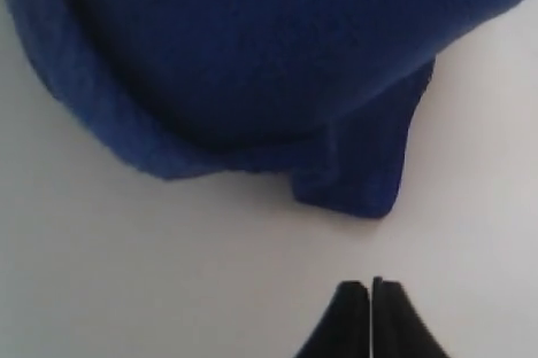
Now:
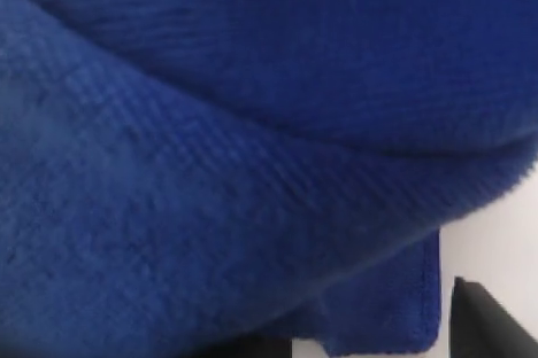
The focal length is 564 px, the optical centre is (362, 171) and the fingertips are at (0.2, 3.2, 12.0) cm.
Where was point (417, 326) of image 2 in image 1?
[375, 196]
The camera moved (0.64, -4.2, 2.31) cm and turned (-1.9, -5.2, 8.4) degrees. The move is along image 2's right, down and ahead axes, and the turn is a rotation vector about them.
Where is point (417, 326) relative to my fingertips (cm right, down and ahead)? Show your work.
Match in image 1: (375, 196)
Lens distortion: small
Corrected for the turn = (375, 196) rotated by (1.9, 5.2, -8.4) degrees = (428, 171)
Shift in y = 171 - 326 = -155 px
Pixels from centre = 171 - 171 = 0 px
Depth = (focal length * move down - pixels from centre * move ahead) / shift = (564 * (-4.2) - 0 * 2.31) / (-155) = (-2368.8 - 0) / (-155) = -2368.8 / (-155) = 15.3 cm
Right of the camera = (x - centre x) * depth / focal length = (417 - 362) * 15.3 / 564 = 1.5 cm
Down from the camera = (y - centre y) * depth / focal length = (326 - 171) * 15.3 / 564 = 4.2 cm
Offset = (right, down, depth) - fingertips = (1.5, 4.2, 15.3) - (0.2, 3.2, 12.0) = (1.3, 1.0, 3.3) cm
Is that point where the fingertips would close? no
